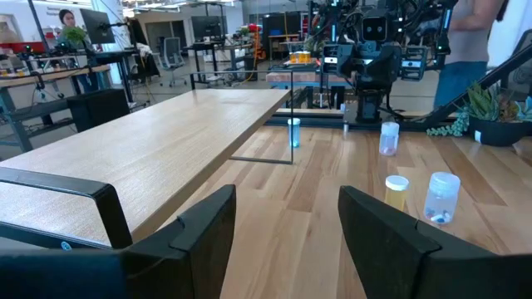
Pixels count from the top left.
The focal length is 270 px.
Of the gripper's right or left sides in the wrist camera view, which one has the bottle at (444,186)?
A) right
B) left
A
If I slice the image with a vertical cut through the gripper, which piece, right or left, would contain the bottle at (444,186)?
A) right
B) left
A
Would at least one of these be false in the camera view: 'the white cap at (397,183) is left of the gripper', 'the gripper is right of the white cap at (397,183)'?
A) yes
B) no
A
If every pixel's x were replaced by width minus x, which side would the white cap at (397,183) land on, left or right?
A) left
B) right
A
